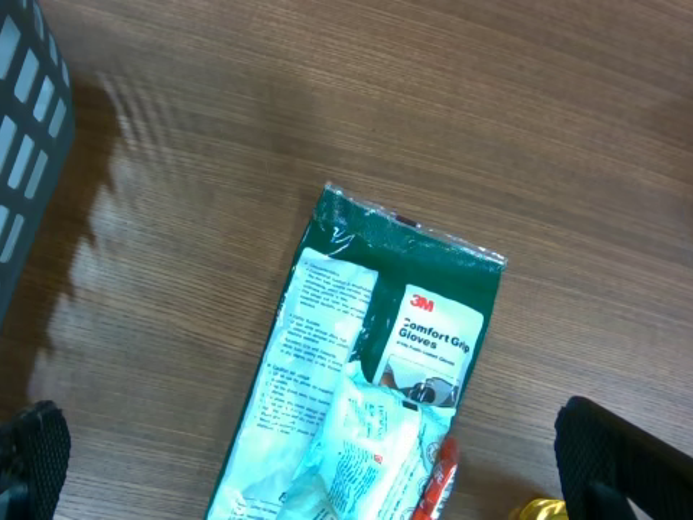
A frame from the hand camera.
Along the depth axis, the spot at pixel <387, 211> lies beyond the spot at pixel <155, 461> by 5.0 cm.
Relative to the camera, the spot at pixel <259, 129> sits at a depth of 31.9 cm.
By my estimate, the spot at pixel <175, 253> is 29.7 cm from the camera.
Between the spot at pixel <192, 55> and the spot at pixel <397, 435>, the lens is nearest to the spot at pixel <397, 435>.
